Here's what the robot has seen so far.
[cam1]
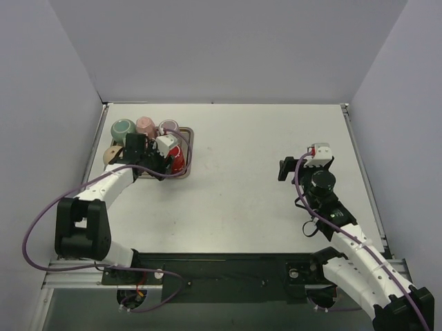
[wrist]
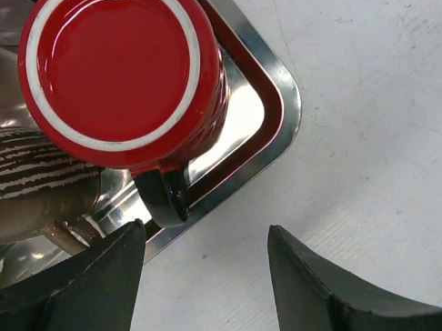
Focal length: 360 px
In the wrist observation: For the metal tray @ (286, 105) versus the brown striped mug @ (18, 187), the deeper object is the metal tray.
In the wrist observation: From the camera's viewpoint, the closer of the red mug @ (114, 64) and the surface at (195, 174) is the red mug @ (114, 64).
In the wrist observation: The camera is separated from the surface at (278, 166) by 22.4 centimeters.
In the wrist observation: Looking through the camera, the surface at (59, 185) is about 18.6 centimeters away.
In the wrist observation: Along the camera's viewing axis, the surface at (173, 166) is 17.1 centimeters out.
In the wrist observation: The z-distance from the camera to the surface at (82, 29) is 14.3 centimeters.
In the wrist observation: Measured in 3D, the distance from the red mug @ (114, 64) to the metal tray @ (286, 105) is 11.0 centimeters.
